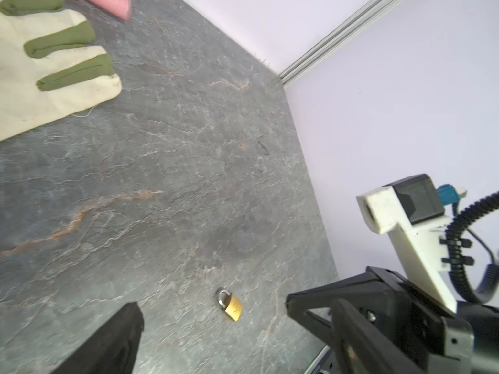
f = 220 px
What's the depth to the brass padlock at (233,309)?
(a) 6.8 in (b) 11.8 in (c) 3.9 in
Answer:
b
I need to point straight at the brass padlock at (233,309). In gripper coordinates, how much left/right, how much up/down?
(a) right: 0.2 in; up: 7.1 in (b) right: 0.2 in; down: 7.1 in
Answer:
b
